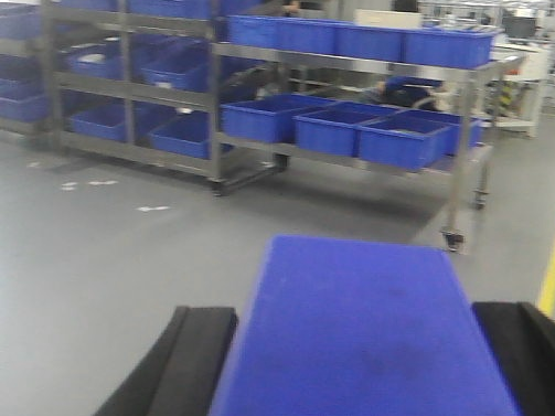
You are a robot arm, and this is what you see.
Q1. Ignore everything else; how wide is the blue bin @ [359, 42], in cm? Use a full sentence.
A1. The width of the blue bin @ [359, 42] is 15.0 cm.

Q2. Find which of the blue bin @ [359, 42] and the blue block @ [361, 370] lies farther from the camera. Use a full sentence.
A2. Of the blue bin @ [359, 42] and the blue block @ [361, 370], the more distant from the viewpoint is the blue bin.

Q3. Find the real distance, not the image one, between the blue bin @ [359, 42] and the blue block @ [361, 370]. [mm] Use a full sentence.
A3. A string stretched from the blue bin @ [359, 42] to the blue block @ [361, 370] would measure 2620 mm.

